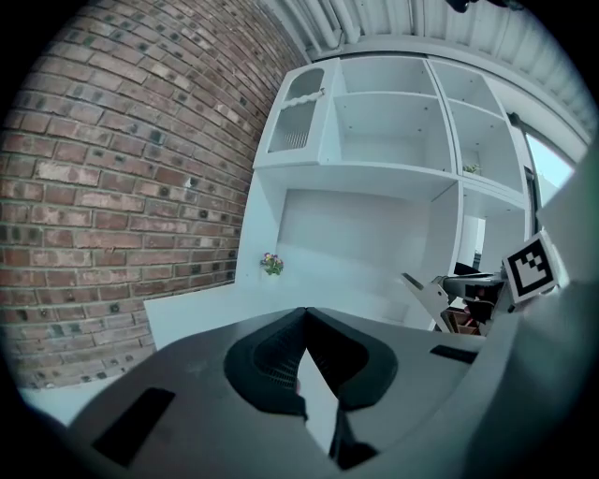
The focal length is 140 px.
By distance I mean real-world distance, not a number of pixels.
The vector from pixel [201, 280] to pixel [362, 176] has a length of 76.3 cm.
Seen from the camera, of pixel [380, 128] and pixel [184, 165] the further one is pixel [380, 128].
Pixel [362, 176] and pixel [201, 280] differ in depth, and the closer of them is pixel [362, 176].
A straight line from pixel [354, 171] to pixel [380, 128] would be 35.8 cm long.
Looking at pixel [271, 297] and pixel [354, 171], the camera sits closer to pixel [354, 171].
In this image, the depth of pixel [297, 256] is roughly 80.5 cm.
Going straight from pixel [184, 165] to pixel [271, 297] covers 60.1 cm.
